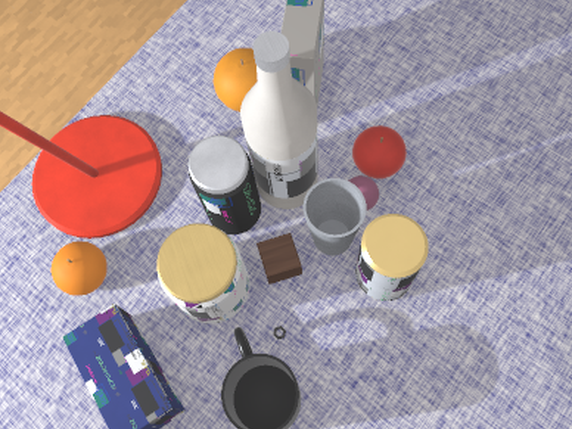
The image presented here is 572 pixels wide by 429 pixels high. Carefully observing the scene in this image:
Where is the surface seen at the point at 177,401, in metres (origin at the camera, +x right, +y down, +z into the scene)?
(-0.117, 0.200, 0.722)

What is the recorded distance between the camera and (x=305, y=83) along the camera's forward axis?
742mm

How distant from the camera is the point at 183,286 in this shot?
66.0 centimetres

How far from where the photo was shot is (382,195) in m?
0.807

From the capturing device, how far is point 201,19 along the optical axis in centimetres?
90.2

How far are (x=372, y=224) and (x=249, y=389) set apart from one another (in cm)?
23.2

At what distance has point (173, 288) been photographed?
2.166ft

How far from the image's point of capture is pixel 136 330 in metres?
0.738

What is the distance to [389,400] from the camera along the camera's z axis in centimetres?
73.3

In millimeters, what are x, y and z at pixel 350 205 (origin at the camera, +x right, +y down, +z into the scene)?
(71, -10, 740)

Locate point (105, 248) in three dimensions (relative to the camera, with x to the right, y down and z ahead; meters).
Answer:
(-0.220, 0.041, 0.802)

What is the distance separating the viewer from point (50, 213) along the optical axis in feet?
2.625

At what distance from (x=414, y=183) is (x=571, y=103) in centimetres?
22.7

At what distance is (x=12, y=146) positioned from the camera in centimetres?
166.7
